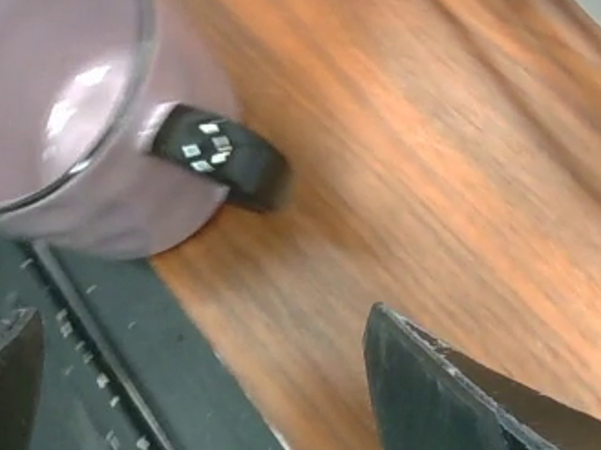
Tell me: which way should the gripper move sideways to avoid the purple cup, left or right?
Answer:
right
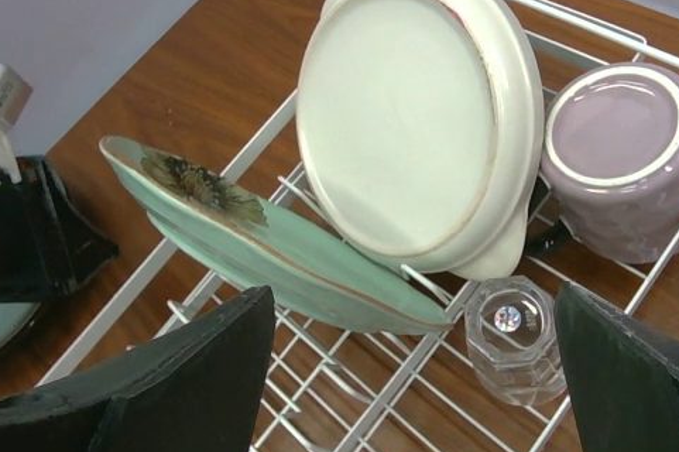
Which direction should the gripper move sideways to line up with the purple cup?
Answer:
right
